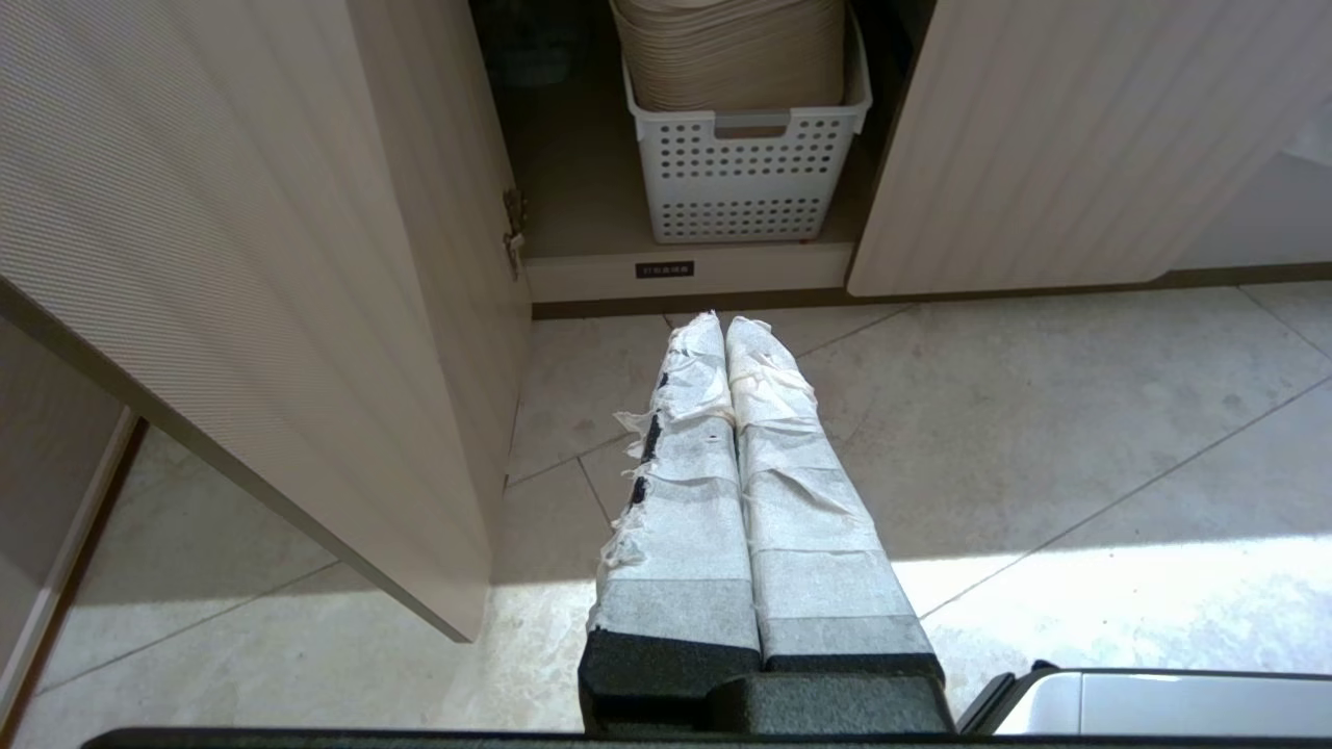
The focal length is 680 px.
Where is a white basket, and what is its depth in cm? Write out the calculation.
Position in the image: (737, 188)
Edges: (642, 165), (863, 121)
Span in pixels = sqrt((863 - 642)**2 + (165 - 121)**2) = 225 px
Physical span ~ 24.6 cm
Distance = focal length * physical span / span in pixels = 680 * 24.6 / 225 = 74.3 cm
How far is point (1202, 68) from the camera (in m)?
0.607
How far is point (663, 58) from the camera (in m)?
0.683
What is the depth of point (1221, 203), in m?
0.757
